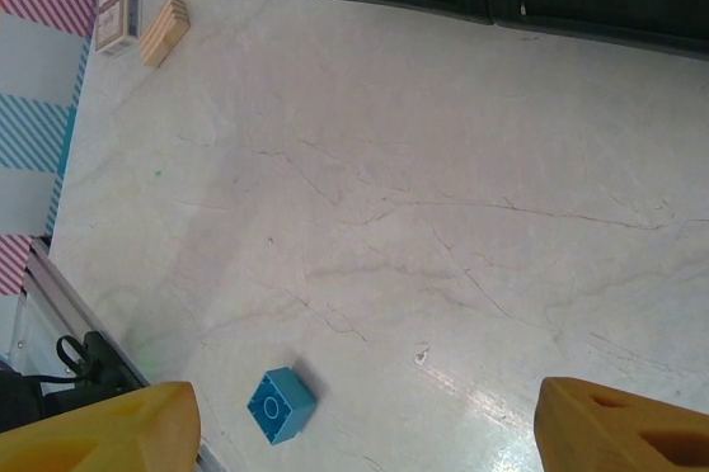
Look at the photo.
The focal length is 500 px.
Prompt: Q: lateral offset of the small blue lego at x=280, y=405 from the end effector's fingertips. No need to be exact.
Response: My estimate is 5 centimetres to the left.

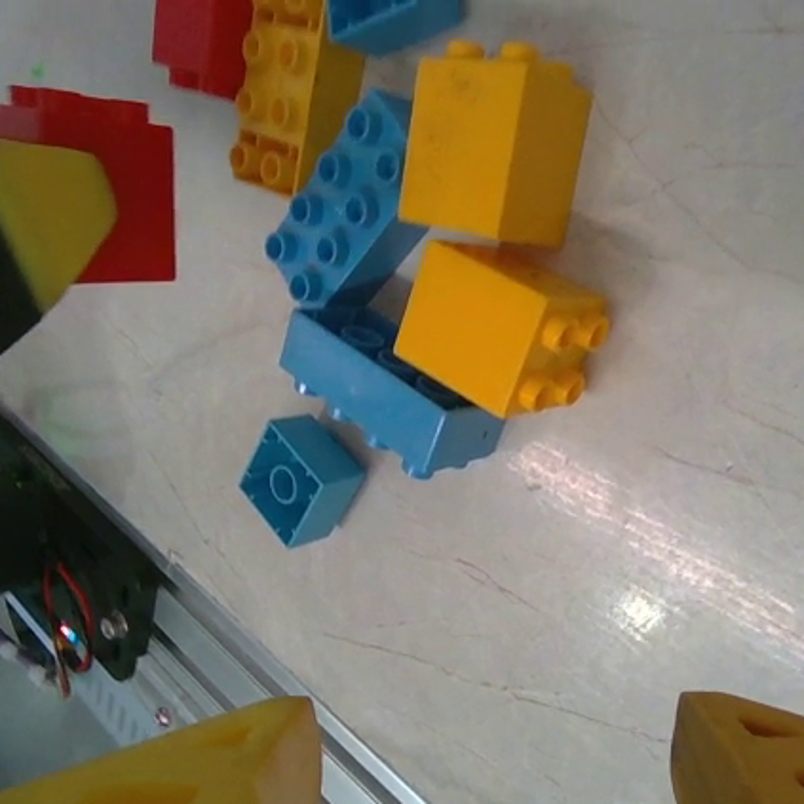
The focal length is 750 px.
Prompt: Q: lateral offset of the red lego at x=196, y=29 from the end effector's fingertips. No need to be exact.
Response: My estimate is 9 centimetres to the left.

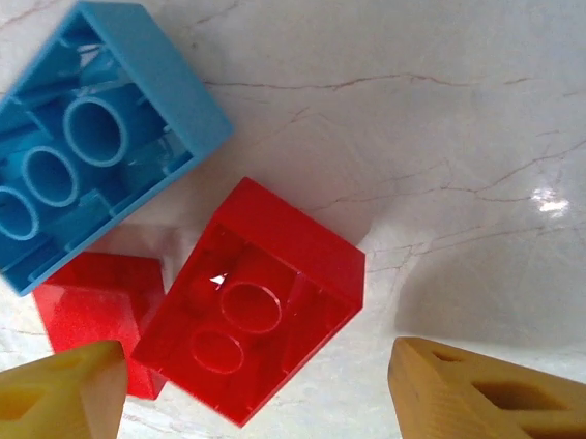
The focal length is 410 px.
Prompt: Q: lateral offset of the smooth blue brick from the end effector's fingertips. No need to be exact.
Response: My estimate is 3 centimetres to the left.

